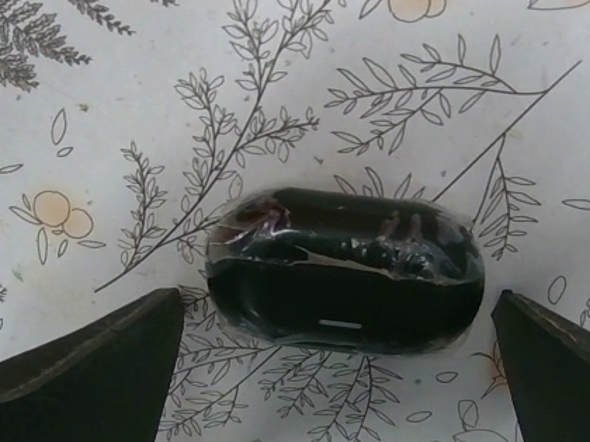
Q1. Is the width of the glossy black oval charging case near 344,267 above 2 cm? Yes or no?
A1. yes

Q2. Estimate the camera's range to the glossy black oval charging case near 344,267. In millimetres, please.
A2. 122 mm

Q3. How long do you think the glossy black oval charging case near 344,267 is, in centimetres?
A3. 6.5 cm

